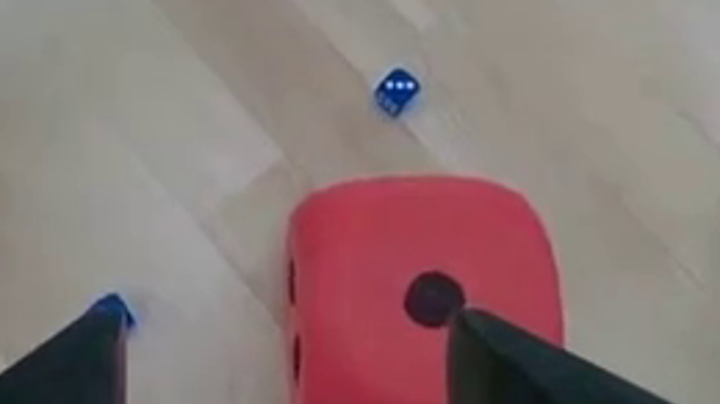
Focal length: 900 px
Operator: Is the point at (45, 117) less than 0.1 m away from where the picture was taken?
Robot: No.
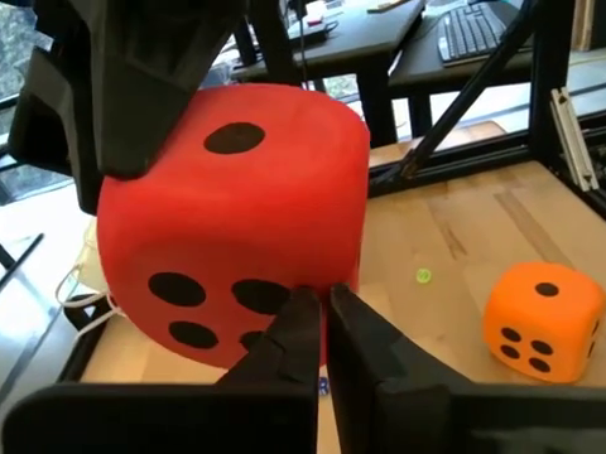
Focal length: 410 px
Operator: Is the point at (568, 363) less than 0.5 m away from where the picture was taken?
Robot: Yes.
